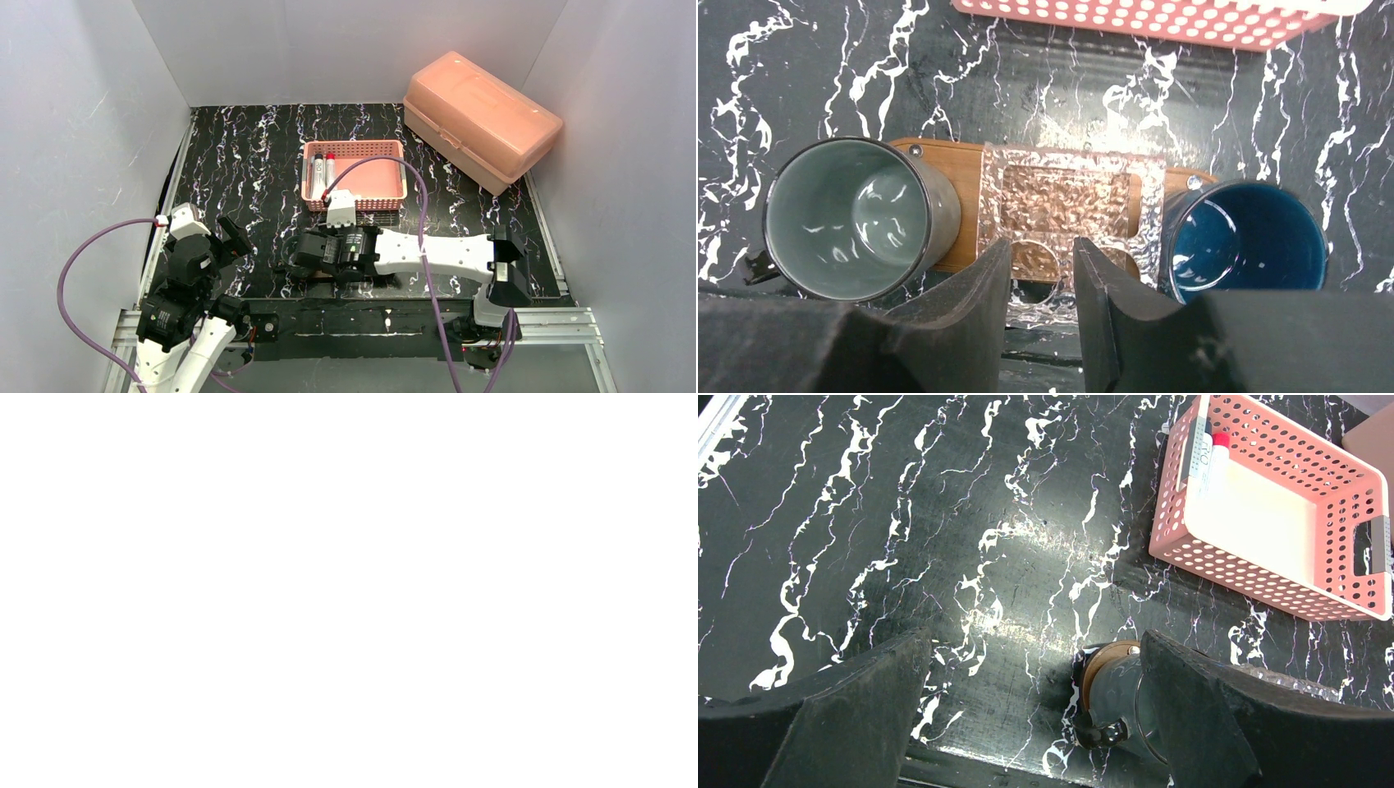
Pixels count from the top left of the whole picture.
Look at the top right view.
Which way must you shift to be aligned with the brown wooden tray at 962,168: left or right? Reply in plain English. Aligning the TCP with the brown wooden tray at 962,168 requires a shift to the left.
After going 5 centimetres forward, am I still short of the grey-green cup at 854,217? Yes
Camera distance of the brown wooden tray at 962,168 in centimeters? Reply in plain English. The camera sees the brown wooden tray at 962,168 at a depth of 27.5 centimetres.
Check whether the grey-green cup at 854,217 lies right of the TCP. No
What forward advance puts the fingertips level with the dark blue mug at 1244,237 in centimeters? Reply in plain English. In the pointing direction, the distance still to close between the jaws and the dark blue mug at 1244,237 is 6.0 centimetres.
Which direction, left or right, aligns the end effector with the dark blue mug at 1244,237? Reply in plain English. Aligning the TCP with the dark blue mug at 1244,237 requires a shift to the right.
